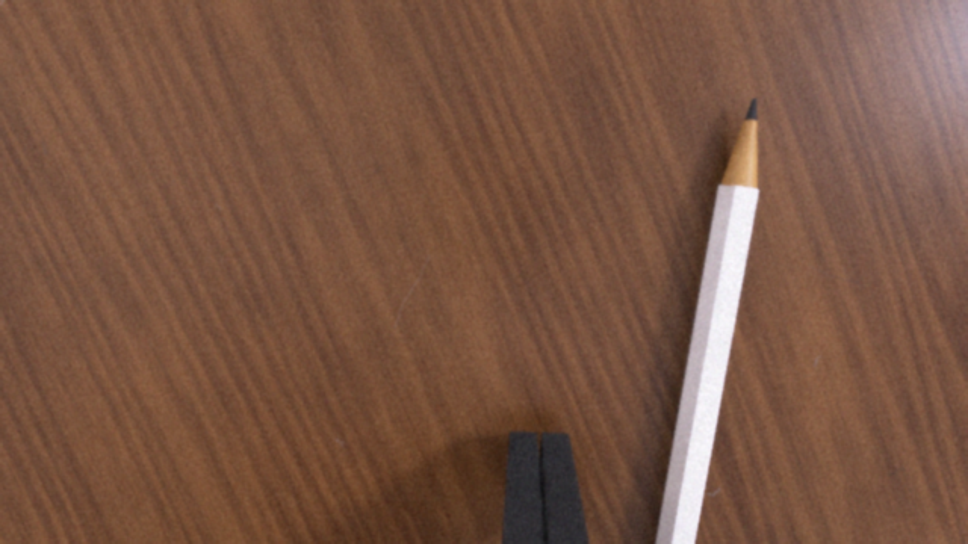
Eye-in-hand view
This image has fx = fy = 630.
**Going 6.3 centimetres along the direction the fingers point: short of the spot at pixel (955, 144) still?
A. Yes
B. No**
B

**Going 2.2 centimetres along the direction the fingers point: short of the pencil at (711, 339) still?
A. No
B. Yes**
A

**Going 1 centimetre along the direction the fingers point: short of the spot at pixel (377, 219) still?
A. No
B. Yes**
B

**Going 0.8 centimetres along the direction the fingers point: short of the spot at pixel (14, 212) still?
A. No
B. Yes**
B

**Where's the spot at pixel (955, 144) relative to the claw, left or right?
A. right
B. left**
A

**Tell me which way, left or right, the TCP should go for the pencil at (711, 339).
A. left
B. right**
B

